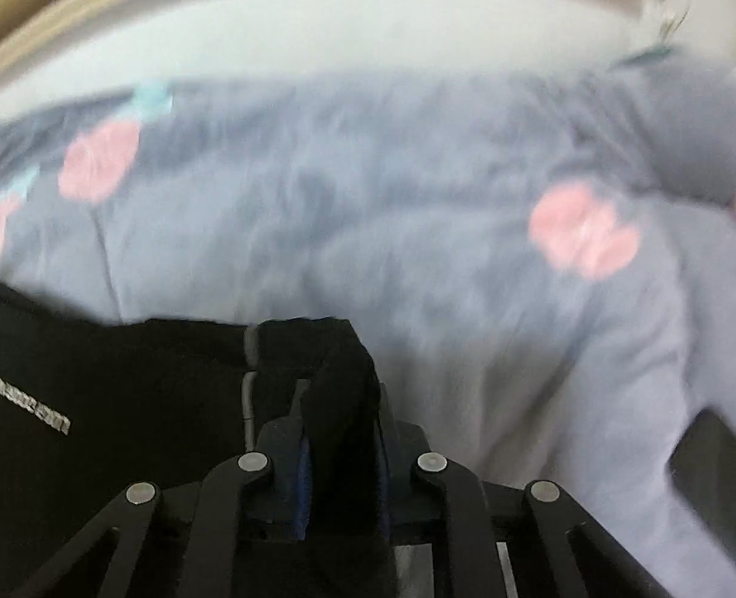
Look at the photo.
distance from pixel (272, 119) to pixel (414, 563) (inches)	20
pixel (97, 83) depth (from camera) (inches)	20
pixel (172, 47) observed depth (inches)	19
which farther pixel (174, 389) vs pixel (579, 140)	pixel (579, 140)
